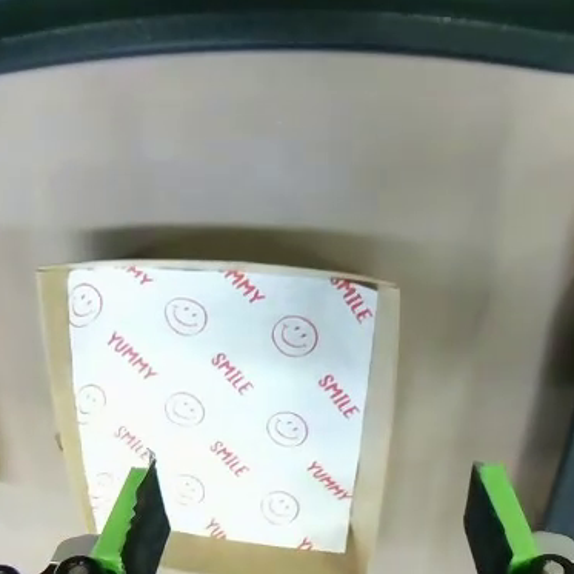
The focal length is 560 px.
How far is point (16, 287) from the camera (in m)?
0.229
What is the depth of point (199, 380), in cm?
23.2
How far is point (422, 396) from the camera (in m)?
0.224
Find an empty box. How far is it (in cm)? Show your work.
Pixel: (374, 405)
Edge pixels: (55, 406), (390, 434)
Span in the image = √((390 - 55)² + (434 - 406)²) = 336 px
True span ≈ 14.0 cm
Distance = focal length · true span / span in the image = 560 · 14.0 / 336 = 23.3 cm
